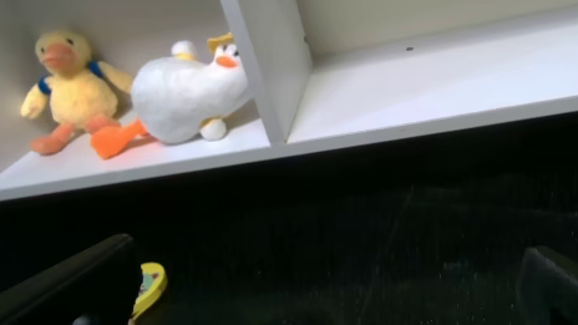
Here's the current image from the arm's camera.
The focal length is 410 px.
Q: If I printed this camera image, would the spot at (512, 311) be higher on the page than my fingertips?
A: no
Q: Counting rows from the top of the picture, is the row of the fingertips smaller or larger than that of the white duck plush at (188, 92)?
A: larger
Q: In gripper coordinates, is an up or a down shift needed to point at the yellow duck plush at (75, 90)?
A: down
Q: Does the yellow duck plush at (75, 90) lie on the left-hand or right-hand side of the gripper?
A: left
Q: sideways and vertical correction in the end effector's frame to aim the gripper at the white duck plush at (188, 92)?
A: left by 12.6cm, then down by 6.7cm
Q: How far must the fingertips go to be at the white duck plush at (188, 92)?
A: 27.5cm
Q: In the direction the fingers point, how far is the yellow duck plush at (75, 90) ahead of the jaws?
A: 31.6cm
